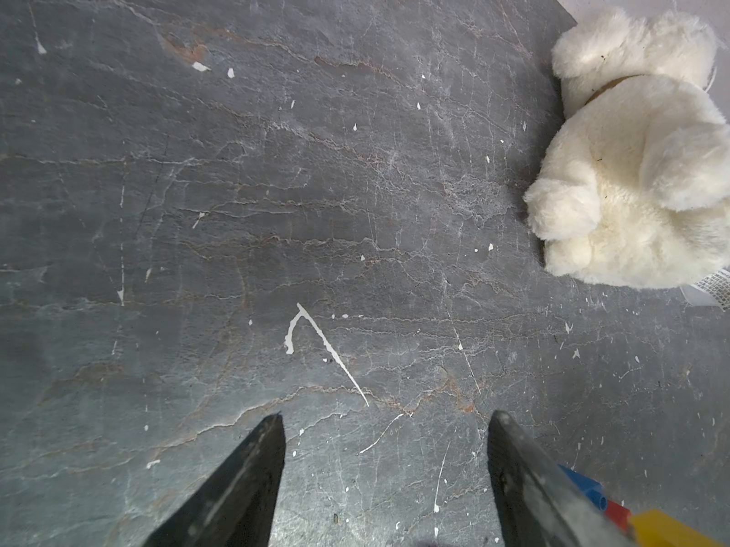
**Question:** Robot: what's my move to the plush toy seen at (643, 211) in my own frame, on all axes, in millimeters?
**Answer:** 192 millimeters right; 16 millimeters up; 157 millimeters forward.

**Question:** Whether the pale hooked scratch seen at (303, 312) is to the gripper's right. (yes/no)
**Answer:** No.

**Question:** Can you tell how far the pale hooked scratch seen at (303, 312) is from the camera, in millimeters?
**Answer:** 170 millimeters.

